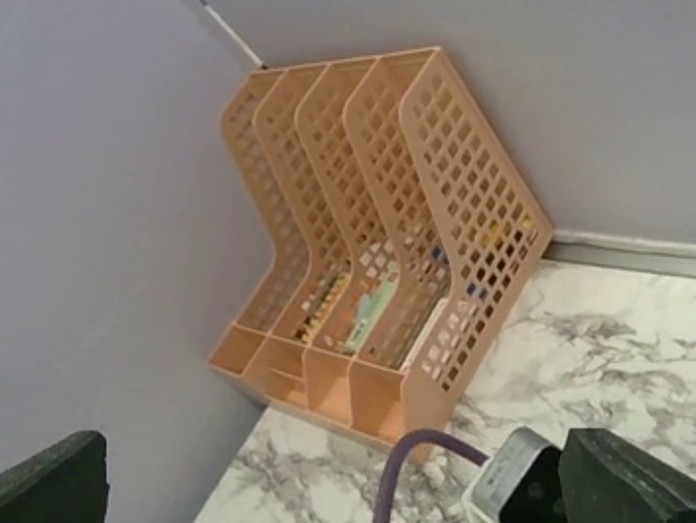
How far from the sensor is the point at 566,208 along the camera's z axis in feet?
2.844

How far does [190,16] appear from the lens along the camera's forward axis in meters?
0.947

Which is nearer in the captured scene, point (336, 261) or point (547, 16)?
point (547, 16)

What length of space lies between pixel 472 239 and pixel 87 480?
710 mm

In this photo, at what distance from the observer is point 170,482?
3.211 ft

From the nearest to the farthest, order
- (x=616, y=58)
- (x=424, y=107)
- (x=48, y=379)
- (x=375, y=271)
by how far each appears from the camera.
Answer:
(x=616, y=58) < (x=424, y=107) < (x=48, y=379) < (x=375, y=271)

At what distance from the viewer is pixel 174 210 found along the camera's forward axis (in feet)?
3.129

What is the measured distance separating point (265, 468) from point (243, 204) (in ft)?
1.102

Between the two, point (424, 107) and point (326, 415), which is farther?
point (326, 415)

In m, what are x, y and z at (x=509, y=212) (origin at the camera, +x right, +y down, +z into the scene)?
(0.177, -0.053, 0.854)

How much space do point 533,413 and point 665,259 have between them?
21.0cm

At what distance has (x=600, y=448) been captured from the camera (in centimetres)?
12.3

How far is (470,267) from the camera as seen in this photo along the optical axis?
82.1cm

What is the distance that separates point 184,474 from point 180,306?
220 mm

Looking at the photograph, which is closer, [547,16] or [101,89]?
[547,16]

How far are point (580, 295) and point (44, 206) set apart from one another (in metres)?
0.585

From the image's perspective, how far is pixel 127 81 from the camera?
0.904 meters

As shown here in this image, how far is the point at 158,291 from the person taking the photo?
0.949 metres

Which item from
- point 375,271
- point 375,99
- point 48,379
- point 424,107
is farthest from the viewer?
point 375,271

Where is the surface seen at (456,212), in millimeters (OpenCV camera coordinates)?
(111, -49, 799)

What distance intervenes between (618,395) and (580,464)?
24.83 inches

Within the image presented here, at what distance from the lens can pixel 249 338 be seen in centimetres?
98.5

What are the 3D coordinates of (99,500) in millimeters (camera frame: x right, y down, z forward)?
(-46, 44, 141)
